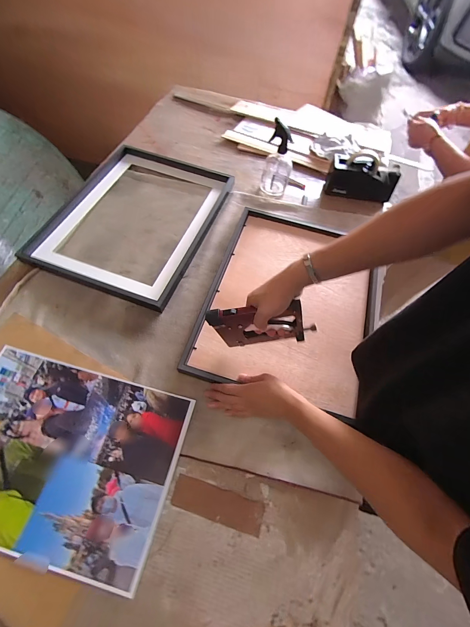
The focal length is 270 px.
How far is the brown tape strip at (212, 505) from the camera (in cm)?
47.6
